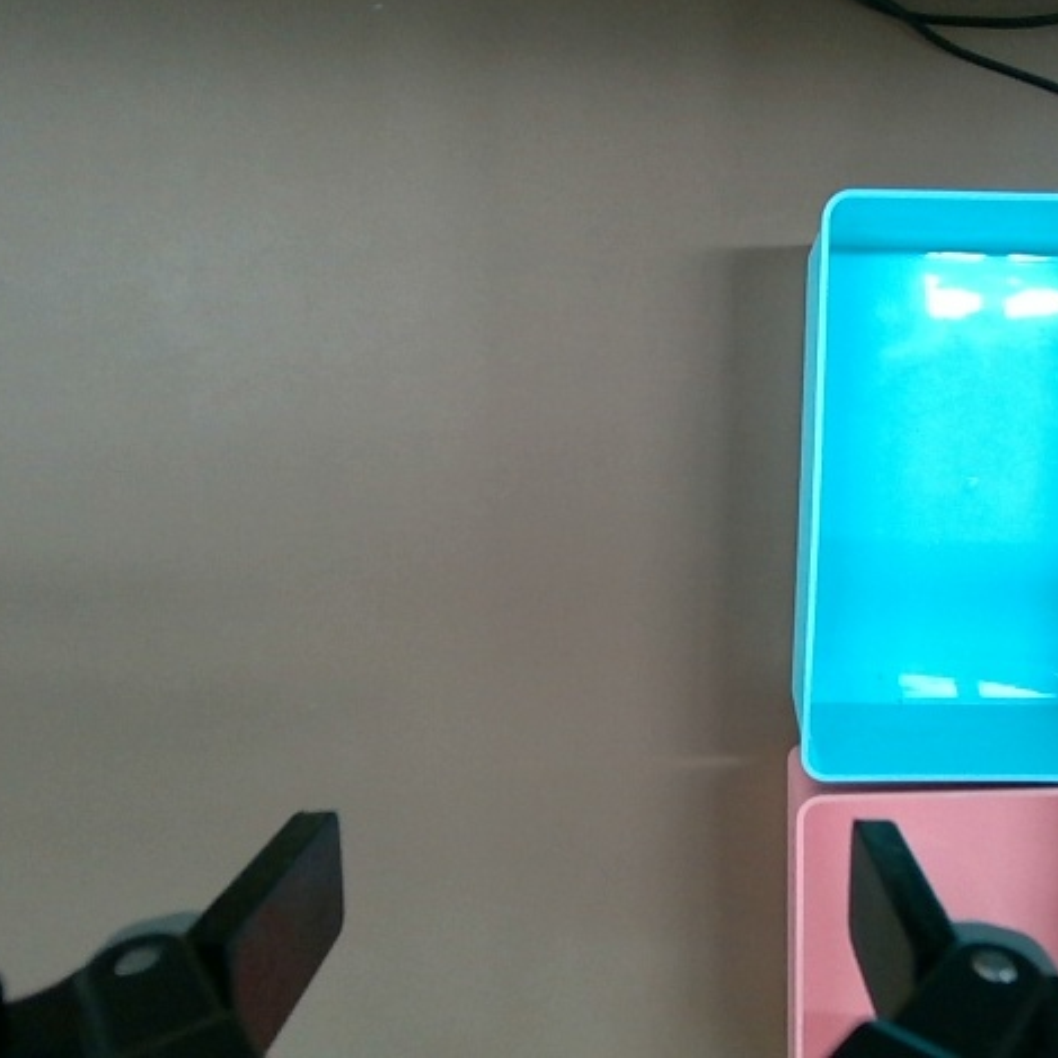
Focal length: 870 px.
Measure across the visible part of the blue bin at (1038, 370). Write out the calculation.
Physical span: about 31.7 cm
Opposite edges: (1026, 780), (1047, 193)
Span in the image = sqrt((1047 - 1026)^2 + (780 - 193)^2) = 587 px
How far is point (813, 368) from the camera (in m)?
0.482
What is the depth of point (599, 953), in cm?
60.8
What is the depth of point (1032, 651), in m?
0.580
